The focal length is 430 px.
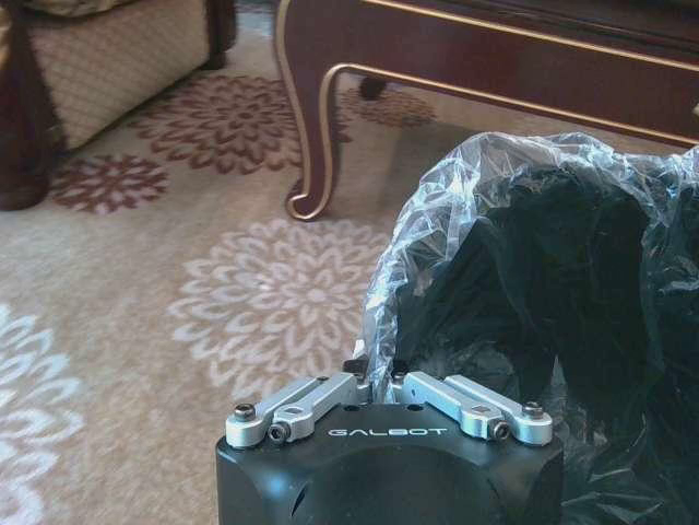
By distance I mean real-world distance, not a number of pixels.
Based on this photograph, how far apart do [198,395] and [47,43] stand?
2.118 ft

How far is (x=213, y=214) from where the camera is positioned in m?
0.872

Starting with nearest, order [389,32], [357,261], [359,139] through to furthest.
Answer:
1. [389,32]
2. [357,261]
3. [359,139]

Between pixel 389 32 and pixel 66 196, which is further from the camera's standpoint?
pixel 66 196

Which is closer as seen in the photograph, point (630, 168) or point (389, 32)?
point (630, 168)

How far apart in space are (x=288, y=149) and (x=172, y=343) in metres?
0.627

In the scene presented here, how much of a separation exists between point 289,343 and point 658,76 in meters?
0.637

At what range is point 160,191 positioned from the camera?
0.897 metres

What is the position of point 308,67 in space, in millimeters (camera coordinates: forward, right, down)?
(686, -67, -322)

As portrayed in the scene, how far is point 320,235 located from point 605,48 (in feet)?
1.812

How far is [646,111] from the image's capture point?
602 mm

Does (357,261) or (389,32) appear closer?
(389,32)

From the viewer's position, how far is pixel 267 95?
4.130 feet

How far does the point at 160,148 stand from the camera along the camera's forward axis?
3.323ft

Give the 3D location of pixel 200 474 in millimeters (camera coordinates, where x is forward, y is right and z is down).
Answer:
(514, -181, 247)

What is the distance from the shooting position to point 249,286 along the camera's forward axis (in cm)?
74.8

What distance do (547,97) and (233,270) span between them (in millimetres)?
577

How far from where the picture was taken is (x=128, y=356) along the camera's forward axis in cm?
61.4

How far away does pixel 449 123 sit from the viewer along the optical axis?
129.1 centimetres

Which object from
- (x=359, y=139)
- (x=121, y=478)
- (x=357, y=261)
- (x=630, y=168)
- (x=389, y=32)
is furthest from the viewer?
(x=359, y=139)

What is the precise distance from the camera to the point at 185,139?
1.057m

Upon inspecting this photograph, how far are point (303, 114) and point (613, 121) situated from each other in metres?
0.486

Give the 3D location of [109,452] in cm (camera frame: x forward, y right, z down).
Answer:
(51.7, -29.2, 22.2)
